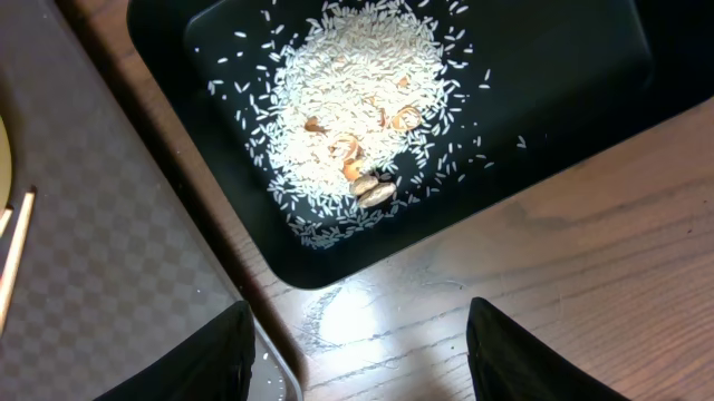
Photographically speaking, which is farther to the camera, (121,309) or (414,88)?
(121,309)

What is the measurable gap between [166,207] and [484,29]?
0.764ft

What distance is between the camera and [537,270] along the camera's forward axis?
0.253 metres

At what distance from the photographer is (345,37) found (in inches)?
8.49

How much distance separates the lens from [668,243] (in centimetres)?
24.8

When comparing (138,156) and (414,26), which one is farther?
(138,156)

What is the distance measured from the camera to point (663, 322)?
10.27 inches

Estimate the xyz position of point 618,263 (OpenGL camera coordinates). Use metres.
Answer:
(0.186, -0.045, -0.251)

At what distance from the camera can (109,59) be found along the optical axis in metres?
0.226

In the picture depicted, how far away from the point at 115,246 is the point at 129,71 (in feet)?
0.389

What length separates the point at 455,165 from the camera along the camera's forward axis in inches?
9.20

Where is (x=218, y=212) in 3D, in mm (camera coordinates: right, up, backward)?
(-93, -9, -247)

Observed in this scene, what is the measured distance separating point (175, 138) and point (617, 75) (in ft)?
0.923

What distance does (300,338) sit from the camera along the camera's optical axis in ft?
0.882

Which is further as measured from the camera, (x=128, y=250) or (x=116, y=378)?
(x=116, y=378)

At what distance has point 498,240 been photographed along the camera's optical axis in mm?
249

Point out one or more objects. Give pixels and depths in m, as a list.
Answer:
- rice (347, 111): 0.222 m

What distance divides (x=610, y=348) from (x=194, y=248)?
311 millimetres
